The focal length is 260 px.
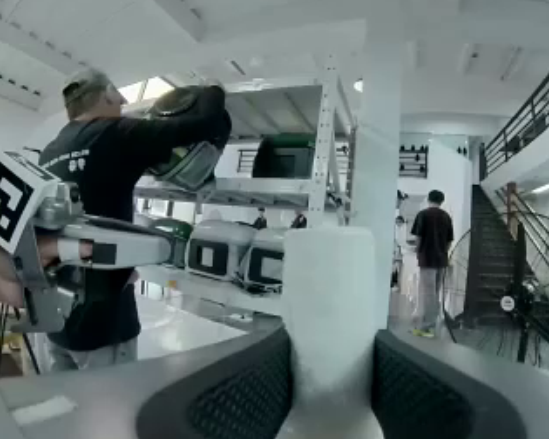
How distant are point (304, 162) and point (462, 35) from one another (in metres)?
1.409

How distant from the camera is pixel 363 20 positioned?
1343mm

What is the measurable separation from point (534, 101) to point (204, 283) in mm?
5076

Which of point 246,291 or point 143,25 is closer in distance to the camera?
point 246,291

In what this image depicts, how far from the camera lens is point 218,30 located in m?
1.863

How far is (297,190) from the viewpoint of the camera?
2.914 ft

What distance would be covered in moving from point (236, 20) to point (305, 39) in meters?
0.616

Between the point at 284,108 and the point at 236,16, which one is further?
the point at 236,16

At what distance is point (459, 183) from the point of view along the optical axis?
2.646 meters

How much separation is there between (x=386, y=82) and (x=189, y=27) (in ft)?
5.315

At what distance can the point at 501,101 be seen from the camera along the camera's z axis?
4.493 meters

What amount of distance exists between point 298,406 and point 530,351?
52.74 inches

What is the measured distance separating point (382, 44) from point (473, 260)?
8.198ft

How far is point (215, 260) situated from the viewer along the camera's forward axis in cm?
117.7

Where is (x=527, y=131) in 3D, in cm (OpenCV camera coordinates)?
(424.2, -152.4, 303.4)

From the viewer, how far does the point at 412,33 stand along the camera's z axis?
1323mm

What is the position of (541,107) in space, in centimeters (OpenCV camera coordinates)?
(410.1, -180.3, 257.8)

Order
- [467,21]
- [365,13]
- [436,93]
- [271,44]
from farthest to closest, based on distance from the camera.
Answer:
1. [436,93]
2. [271,44]
3. [365,13]
4. [467,21]

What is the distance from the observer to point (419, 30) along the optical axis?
1276 millimetres

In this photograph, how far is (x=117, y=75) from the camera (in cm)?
260.5

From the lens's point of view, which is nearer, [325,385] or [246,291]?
[325,385]

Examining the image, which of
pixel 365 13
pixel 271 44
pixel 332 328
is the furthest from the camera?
pixel 271 44

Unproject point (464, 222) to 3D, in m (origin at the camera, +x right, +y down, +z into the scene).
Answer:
(2.127, 0.051, 2.472)
